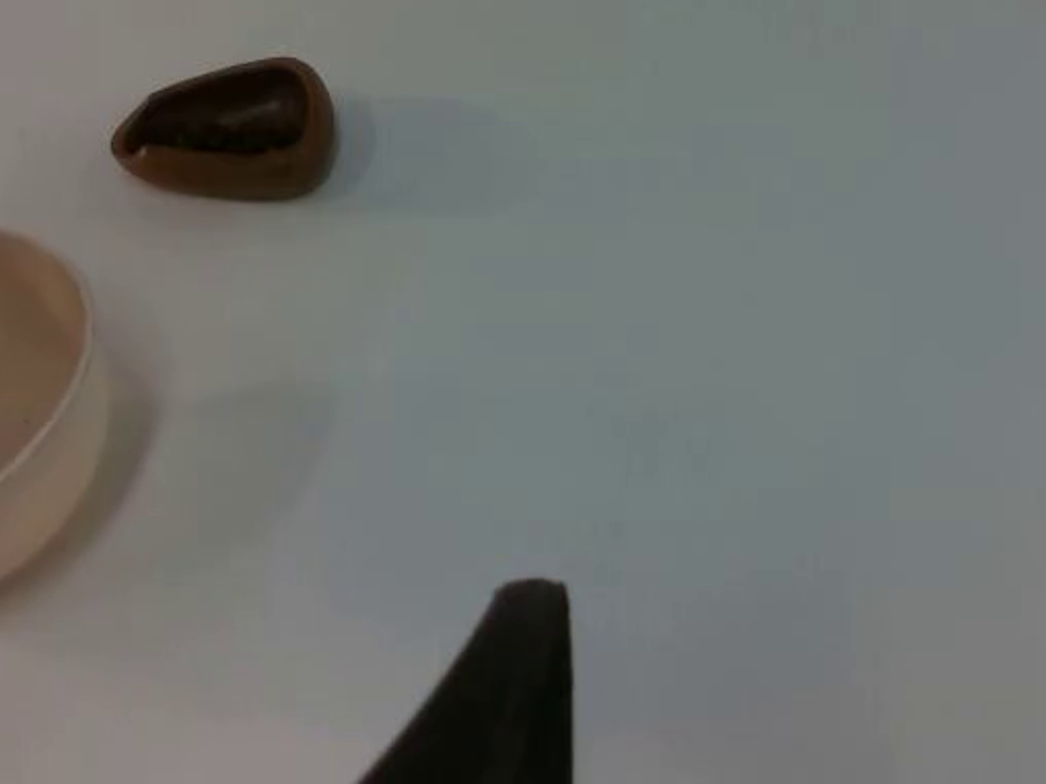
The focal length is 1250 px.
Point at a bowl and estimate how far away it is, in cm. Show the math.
Position in the image: (38, 383)
Edge pixels: (38, 243), (38, 550)
Apparent size = 550 − 243 = 307 px
True size ≈ 10.4 cm
Distance = focal length × true size / apparent size = 1250 × 10.4 / 307 = 42.3 cm
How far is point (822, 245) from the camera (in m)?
0.523
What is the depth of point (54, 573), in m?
0.432
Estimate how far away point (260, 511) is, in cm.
44.6
